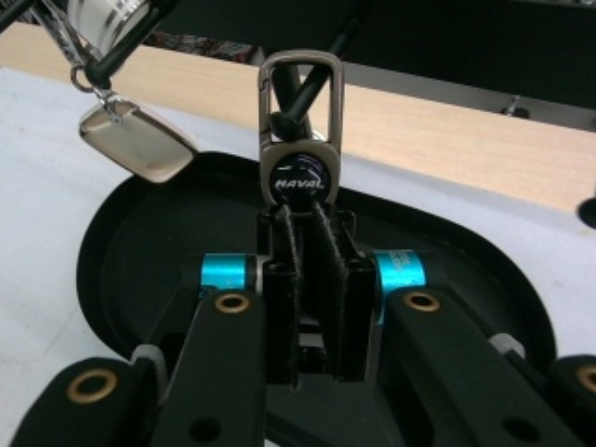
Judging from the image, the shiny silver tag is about 6 cm long.
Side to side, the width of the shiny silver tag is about 4 cm.
